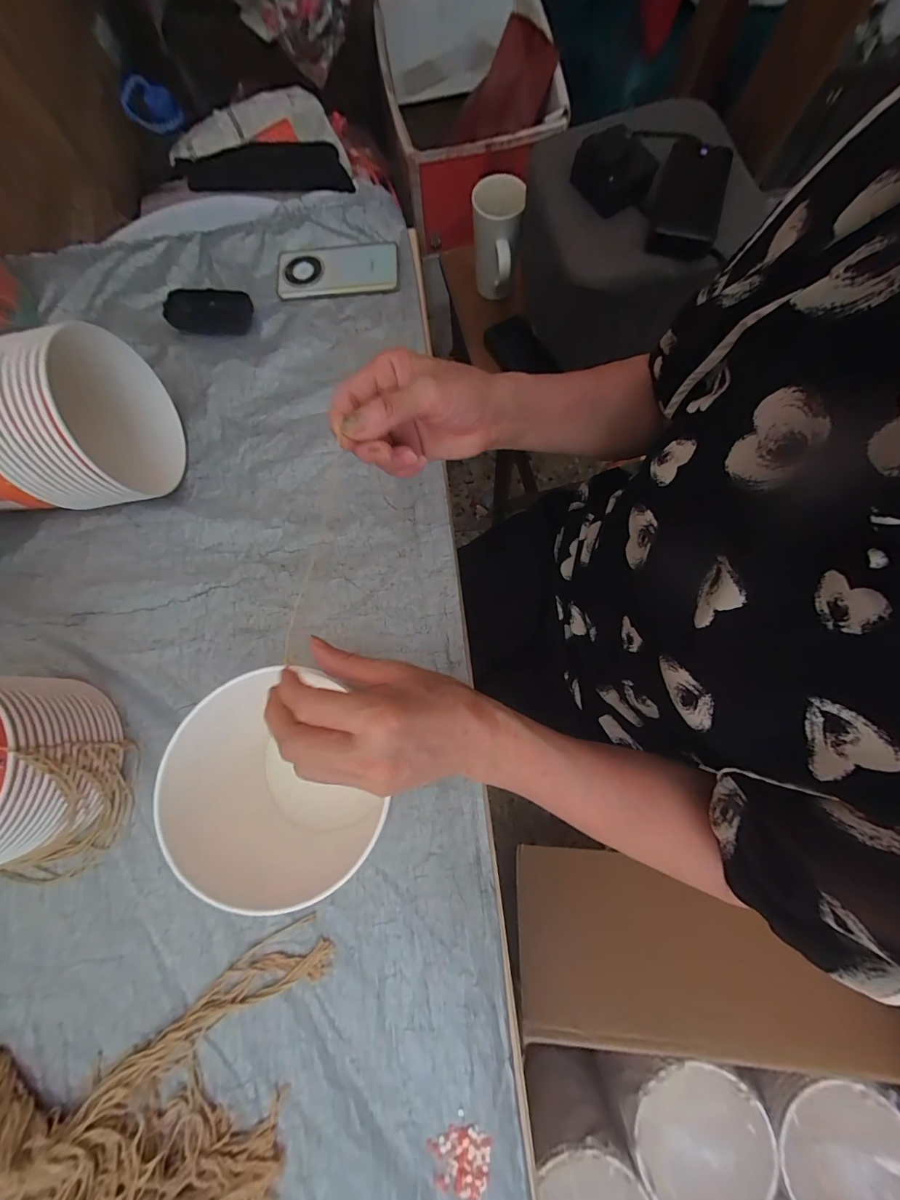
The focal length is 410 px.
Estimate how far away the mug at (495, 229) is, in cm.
67.6
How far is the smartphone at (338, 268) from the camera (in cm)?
55.6
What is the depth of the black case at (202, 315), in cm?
54.4
